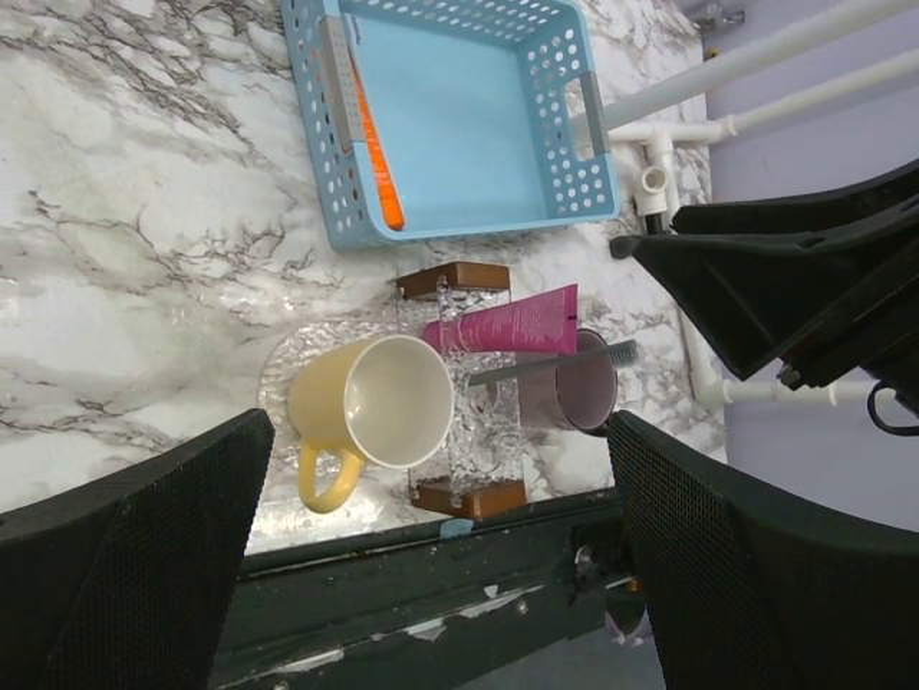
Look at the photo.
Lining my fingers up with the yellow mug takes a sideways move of 6.2 centimeters left.
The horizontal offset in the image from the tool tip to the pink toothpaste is 5.8 centimeters right.
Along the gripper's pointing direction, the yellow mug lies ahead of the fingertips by 16.0 centimeters.
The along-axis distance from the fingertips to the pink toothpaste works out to 17.8 centimeters.
